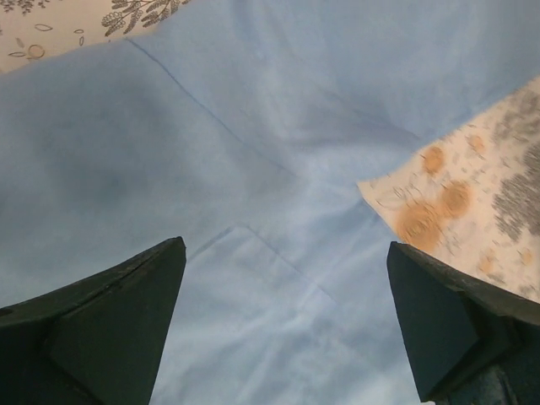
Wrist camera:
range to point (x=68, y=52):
217 millimeters
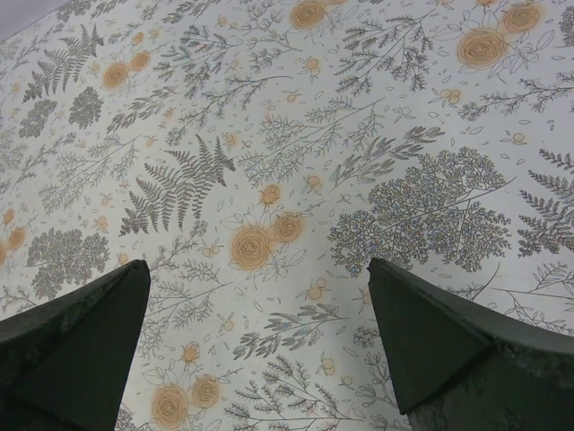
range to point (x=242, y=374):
348 millimeters
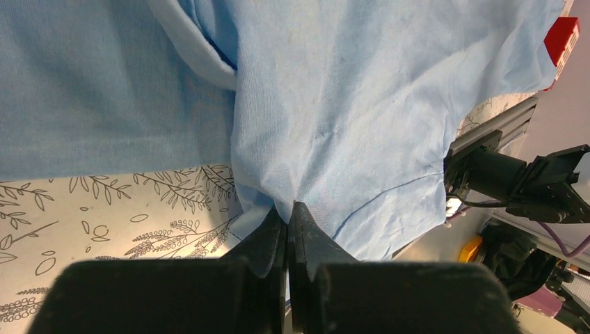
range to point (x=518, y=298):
739 millimeters
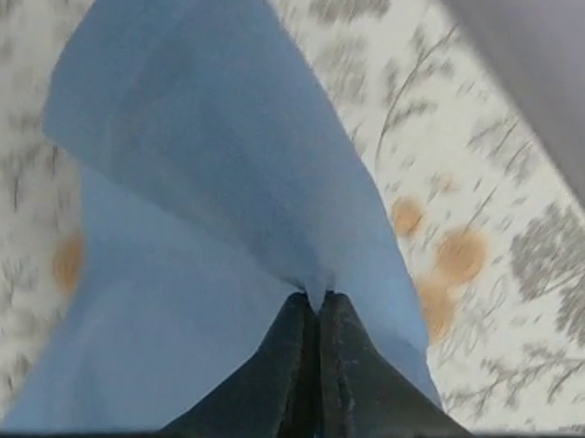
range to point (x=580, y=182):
411 millimeters
